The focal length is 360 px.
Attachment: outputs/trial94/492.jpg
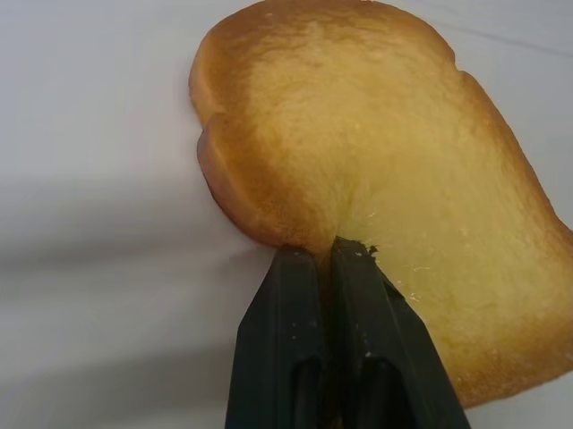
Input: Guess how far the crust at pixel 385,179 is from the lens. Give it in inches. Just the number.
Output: 4.1
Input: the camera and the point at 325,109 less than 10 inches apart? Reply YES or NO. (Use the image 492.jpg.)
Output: YES.
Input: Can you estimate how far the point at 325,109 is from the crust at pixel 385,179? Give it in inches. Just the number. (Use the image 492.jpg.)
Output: 1.1
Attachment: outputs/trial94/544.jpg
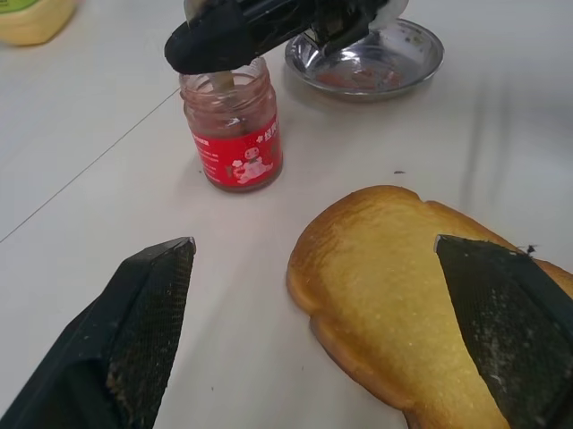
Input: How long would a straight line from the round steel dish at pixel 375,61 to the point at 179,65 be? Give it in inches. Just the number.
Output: 9.0
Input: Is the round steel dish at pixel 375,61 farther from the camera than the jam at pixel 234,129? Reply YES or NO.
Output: YES.
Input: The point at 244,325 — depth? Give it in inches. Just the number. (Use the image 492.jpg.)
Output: 2.6
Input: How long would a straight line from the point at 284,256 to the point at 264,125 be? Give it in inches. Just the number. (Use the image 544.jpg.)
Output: 3.2
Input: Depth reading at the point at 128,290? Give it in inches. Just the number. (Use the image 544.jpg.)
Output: 2.6
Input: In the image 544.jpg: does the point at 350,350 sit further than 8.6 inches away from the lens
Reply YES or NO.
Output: NO.
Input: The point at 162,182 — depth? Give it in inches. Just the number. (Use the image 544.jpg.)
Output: 10.3
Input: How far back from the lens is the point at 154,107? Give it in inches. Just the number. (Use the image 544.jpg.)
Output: 12.8
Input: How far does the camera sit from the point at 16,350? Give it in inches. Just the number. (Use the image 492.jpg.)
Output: 3.2
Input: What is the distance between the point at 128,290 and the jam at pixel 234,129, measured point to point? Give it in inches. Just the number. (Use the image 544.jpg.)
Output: 6.0
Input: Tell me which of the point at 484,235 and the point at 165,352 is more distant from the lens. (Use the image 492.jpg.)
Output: point at 484,235
